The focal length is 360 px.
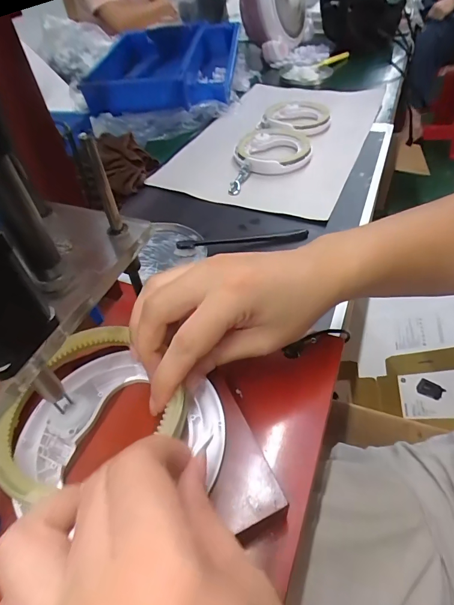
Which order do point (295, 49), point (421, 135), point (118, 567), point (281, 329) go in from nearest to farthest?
point (118, 567) → point (281, 329) → point (295, 49) → point (421, 135)

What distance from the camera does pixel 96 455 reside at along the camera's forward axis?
239mm

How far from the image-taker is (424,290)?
322 mm

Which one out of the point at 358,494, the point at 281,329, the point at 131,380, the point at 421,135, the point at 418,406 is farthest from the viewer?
the point at 421,135

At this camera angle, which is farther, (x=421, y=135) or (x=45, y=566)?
(x=421, y=135)

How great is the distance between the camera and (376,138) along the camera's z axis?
663mm

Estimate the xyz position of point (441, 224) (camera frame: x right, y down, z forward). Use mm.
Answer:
(172, -62, 292)

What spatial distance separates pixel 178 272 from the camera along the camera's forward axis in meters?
0.240

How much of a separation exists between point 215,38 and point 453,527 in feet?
3.004

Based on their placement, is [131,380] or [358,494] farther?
[358,494]

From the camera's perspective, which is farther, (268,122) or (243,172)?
(268,122)

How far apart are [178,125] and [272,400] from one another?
0.652 metres

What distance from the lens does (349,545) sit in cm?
32.9

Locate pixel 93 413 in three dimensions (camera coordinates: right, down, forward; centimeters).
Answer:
(-9.3, 7.7, 25.5)

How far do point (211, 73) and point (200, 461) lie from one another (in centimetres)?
87.6

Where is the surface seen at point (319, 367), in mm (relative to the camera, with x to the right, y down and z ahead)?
(79, 56, 314)

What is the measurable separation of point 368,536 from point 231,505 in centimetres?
20.3

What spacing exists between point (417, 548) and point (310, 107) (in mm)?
759

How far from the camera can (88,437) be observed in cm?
24.5

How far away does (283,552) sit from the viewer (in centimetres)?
22.4

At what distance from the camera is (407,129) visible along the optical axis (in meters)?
1.749

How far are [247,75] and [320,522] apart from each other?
3.052ft

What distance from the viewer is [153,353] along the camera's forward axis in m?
0.242
